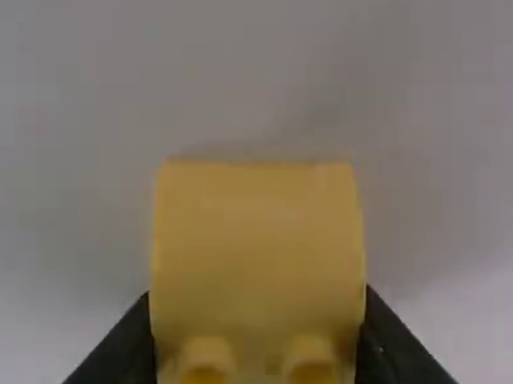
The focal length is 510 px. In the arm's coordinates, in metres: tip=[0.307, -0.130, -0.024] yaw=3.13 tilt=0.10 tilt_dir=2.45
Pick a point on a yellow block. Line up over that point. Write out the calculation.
Yellow block: at (257, 249)
Where the gripper would land: (257, 314)
Offset right in the image ≈ -0.001 m
Offset up in the image ≈ 0.026 m
Image right, in the arm's axes = (cos(yaw), sin(yaw)) = (cos(3.13), sin(3.13)) = (-1.000, 0.012)
Image up, in the arm's axes = (-sin(yaw), cos(yaw)) = (-0.012, -1.000)
Move = offset right × image right + offset up × image up = -0.001 × (-1.000, 0.012) + 0.026 × (-0.012, -1.000) = (0.001, -0.026) m
Goal = tip + move = (0.307, -0.130) + (0.001, -0.026) = (0.308, -0.156) m
Distance to move = √(0.001² + (-0.026)²) = 0.026 m
Lined up before the move (within 0.02 m)? 0.026 ≥ 0.02, so no
